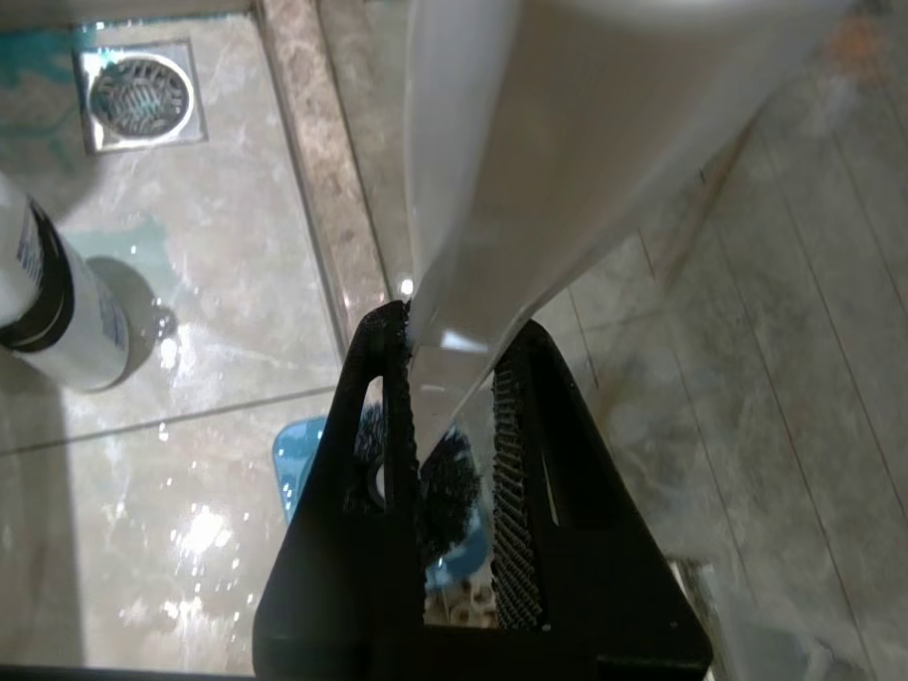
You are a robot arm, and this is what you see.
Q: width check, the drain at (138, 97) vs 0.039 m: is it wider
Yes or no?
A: Yes.
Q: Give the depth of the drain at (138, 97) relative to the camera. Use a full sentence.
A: Looking through the camera, the drain at (138, 97) is about 55.9 cm away.
